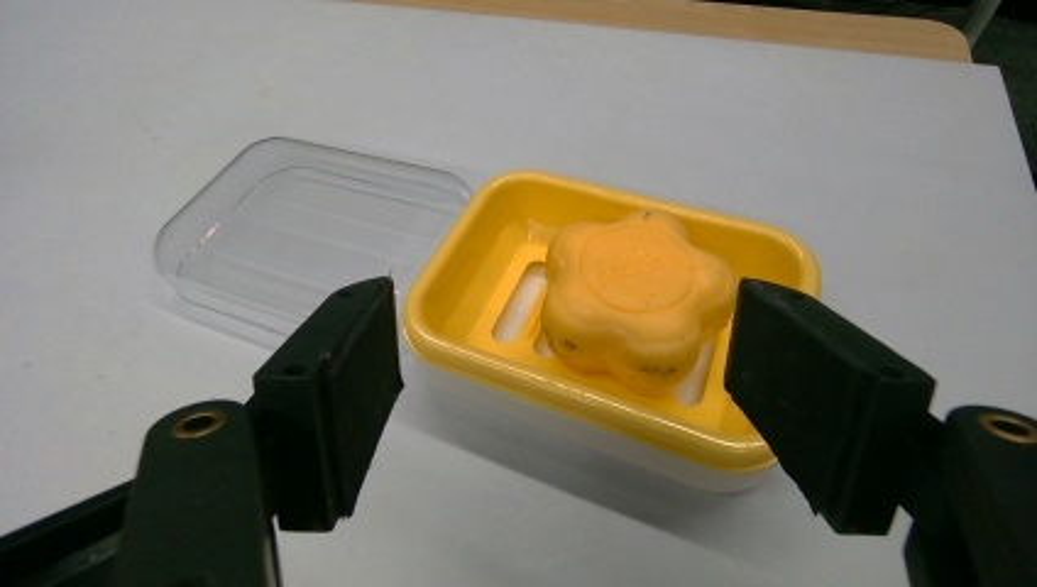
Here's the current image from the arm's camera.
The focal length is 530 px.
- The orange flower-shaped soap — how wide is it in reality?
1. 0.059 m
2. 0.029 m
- 1.
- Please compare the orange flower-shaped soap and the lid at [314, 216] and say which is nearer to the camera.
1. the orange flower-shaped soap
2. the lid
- 1.
